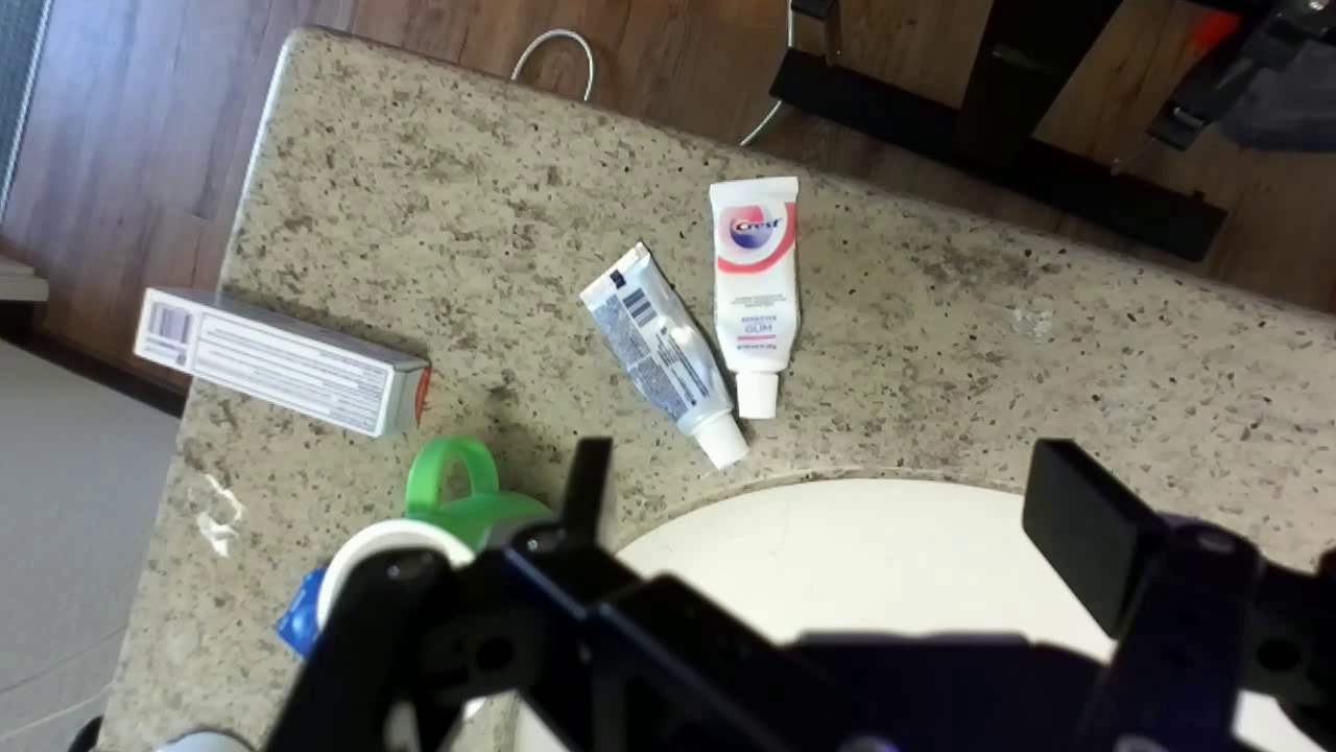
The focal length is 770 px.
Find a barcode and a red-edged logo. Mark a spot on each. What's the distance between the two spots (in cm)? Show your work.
Barcode: pixel (639, 307), depth ≈ 33.3 cm
Red-edged logo: pixel (754, 232), depth ≈ 32.1 cm
Gap in the image plane ≈ 5.7 cm
Depth gap = 33.3 − 32.1 = 1.2 cm
Total distance = √(gap in the image plane² + depth gap²) = √(5.7² + 1.2²) = 5.8 cm
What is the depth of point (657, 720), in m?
0.104
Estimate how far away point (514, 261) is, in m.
0.352
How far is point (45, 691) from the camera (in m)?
0.590
